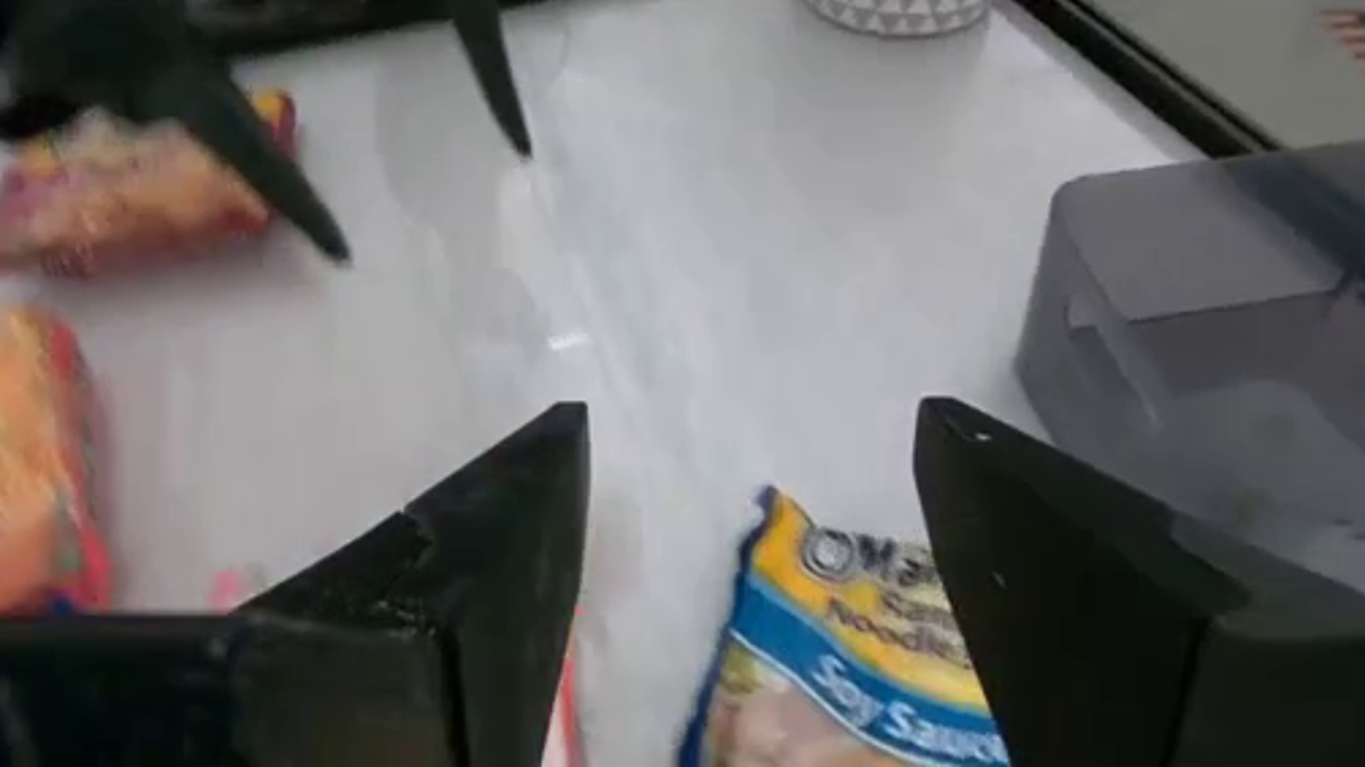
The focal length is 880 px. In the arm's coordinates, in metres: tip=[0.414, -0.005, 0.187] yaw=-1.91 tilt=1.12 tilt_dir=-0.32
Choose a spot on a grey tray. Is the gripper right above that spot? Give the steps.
Grey tray: at (1285, 364)
Spot straight below the gripper: below the picture
Gap right in the picture ≈ 0.239 m
Gap up in the picture ≈ 0.161 m
Picture right, in the arm's axes = (cos(yaw), sin(yaw)) = (cos(-1.91), sin(-1.91)) = (-0.333, -0.943)
Picture up, in the arm's axes = (-sin(yaw), cos(yaw)) = (0.943, -0.333)
Move = gap right · picture right + gap up · picture up = 0.239 · (-0.333, -0.943) + 0.161 · (0.943, -0.333) = (0.072, -0.279) m
New position = tip + move = (0.414, -0.005) + (0.072, -0.279) = (0.486, -0.284) m
Distance to move = √(0.072² + (-0.279)²) = 0.288 m
Lined up (within 0.02 m)? 0.288 ≥ 0.02, so no
